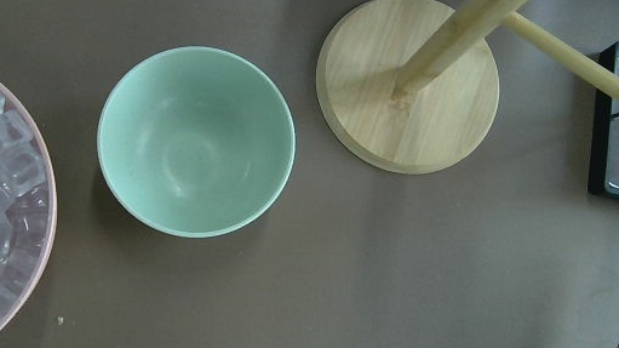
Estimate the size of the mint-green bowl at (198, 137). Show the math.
True size ≈ 13.4 cm
Edge pixels: (97, 142), (293, 142)
Size in the image = 293 - 97 = 196 px
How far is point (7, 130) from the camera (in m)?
0.341
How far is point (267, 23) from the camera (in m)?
0.463
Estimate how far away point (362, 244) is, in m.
0.437
